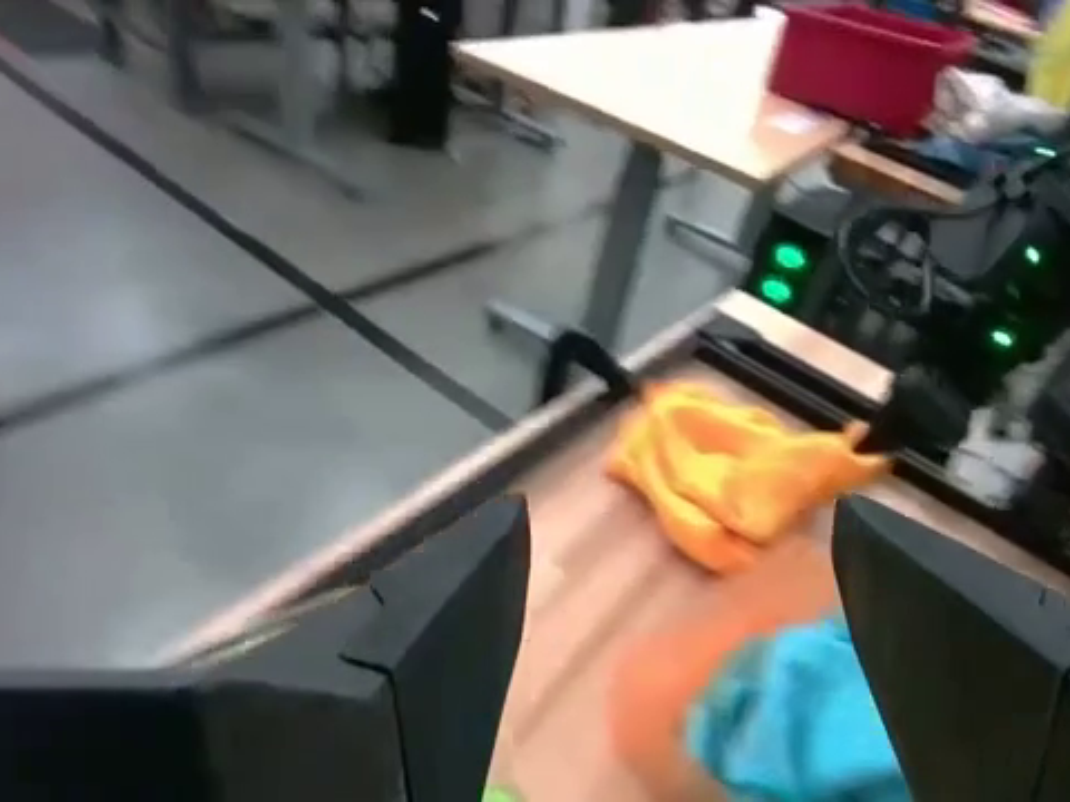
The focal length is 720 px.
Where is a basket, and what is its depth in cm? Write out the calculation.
Location: (859, 59)
Edges: (781, 41), (933, 84)
Span in the image = √((933 - 781)² + (84 - 41)²) = 158 px
Real span ≈ 40.1 cm
Depth = focal length × real span / span in the image = 720 × 40.1 / 158 = 182.7 cm
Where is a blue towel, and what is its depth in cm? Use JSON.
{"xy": [785, 734], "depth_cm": 34.2}
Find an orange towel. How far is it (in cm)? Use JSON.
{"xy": [732, 475], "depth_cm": 60.7}
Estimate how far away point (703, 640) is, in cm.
49.6
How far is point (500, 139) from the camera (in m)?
3.535
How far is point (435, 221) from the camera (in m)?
2.724
